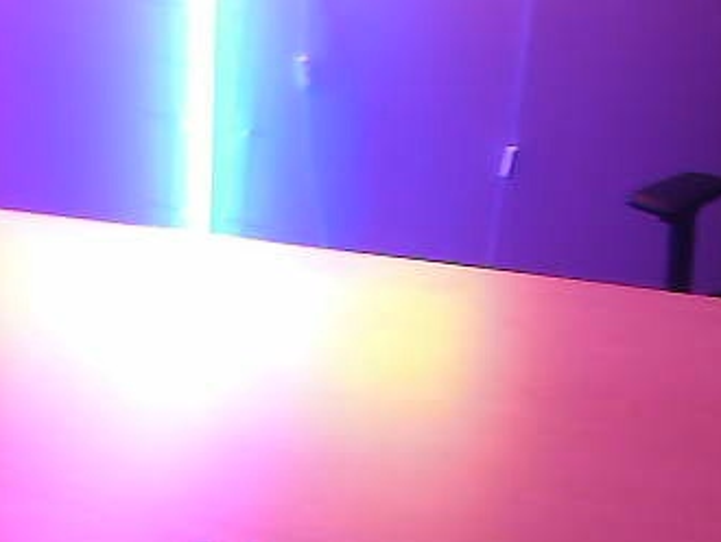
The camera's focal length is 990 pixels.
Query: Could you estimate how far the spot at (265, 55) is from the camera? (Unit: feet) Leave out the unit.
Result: 6.3
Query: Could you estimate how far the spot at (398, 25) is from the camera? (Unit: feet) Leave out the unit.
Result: 6.0
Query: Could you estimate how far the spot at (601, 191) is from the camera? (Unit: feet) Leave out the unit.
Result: 6.1
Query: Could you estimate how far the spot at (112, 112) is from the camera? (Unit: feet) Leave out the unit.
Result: 6.5
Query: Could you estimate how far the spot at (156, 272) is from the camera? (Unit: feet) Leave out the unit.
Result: 2.3
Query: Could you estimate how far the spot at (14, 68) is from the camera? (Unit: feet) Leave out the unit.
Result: 6.5
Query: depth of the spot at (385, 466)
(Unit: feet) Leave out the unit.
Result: 1.6
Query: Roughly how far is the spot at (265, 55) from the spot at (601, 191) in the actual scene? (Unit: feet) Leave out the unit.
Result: 2.3
